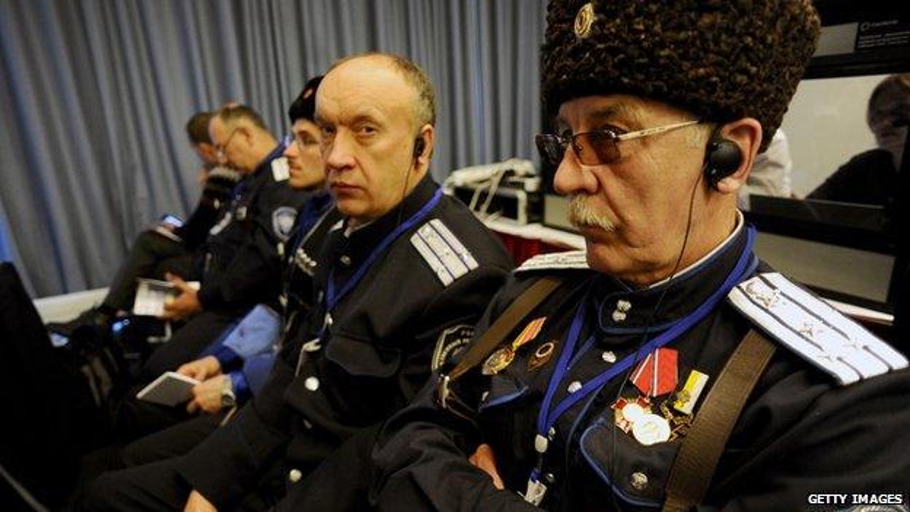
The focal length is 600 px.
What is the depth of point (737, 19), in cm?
43.1
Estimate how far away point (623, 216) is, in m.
0.475
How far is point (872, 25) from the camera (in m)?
0.778
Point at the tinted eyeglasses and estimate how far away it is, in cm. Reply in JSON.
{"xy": [594, 143], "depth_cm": 47.1}
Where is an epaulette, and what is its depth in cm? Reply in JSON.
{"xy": [814, 328], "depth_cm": 44.3}
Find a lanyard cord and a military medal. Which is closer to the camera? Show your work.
Lanyard cord: pixel (629, 359), depth: about 49.6 cm
Military medal: pixel (509, 352), depth: about 58.5 cm
Compare the depths: 49.6 < 58.5
Closer to the camera: lanyard cord
